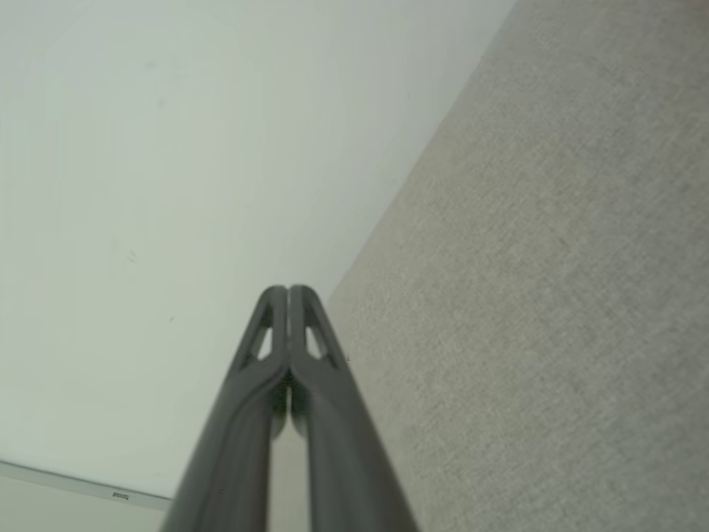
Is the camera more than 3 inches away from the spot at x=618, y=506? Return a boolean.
True
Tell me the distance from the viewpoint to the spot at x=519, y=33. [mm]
It's roughly 322 millimetres from the lens.
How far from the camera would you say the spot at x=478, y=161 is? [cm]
About 30.8 centimetres from the camera.
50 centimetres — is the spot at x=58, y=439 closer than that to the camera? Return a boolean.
False
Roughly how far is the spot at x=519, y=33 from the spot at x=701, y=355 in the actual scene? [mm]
About 245 millimetres apart.
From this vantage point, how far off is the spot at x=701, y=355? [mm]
Roughly 157 millimetres.
